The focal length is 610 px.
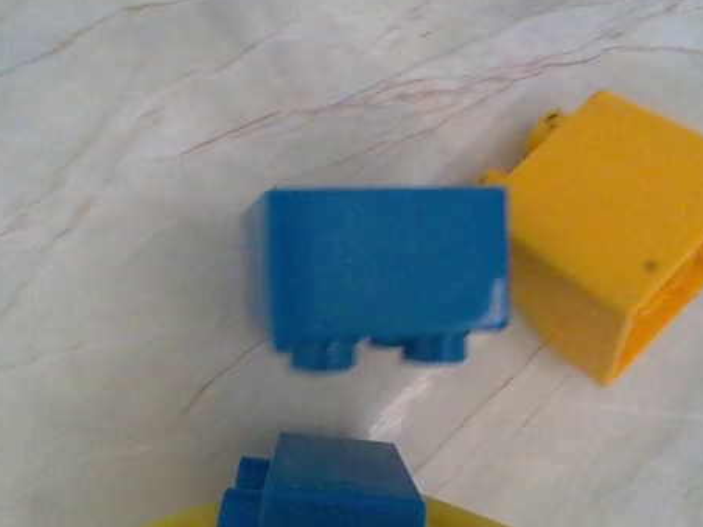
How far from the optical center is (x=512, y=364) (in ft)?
0.378

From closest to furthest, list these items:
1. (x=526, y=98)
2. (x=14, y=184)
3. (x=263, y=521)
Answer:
(x=263, y=521)
(x=14, y=184)
(x=526, y=98)

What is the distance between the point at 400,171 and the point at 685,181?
44 mm

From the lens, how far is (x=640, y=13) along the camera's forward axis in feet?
0.402

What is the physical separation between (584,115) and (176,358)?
7.7 centimetres

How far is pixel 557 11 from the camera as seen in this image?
11.8 centimetres

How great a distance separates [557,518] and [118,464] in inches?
3.26

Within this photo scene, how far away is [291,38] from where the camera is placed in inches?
4.12

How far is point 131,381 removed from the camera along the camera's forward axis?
0.318 ft

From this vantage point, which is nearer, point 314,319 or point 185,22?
point 314,319

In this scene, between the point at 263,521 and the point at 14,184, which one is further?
the point at 14,184

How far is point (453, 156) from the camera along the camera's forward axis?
0.369ft

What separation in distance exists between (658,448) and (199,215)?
0.100 metres

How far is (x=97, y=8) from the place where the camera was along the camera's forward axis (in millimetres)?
96

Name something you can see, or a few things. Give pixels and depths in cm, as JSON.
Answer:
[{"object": "blue brick", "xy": [335, 521], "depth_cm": 6.6}, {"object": "desk", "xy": [19, 241], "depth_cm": 9.3}]

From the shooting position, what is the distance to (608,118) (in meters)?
0.101

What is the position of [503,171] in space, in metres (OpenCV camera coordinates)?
(0.027, -0.017, 0.115)

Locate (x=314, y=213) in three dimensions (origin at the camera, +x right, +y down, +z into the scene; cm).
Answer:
(-0.4, -0.6, 7.4)
